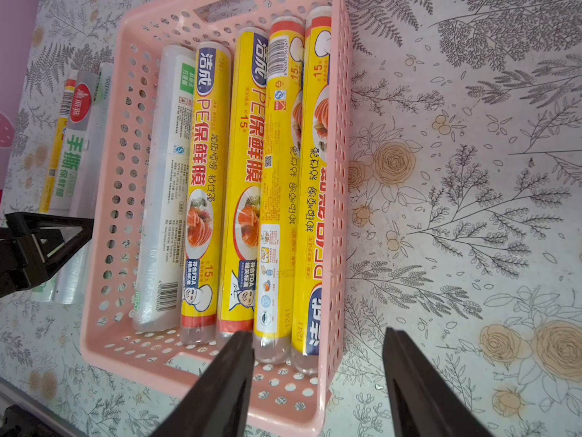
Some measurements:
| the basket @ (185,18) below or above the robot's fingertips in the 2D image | Above |
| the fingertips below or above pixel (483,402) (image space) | Above |
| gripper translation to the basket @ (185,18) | Left by 0.141 m, up by 0.126 m and forward by 0.263 m |
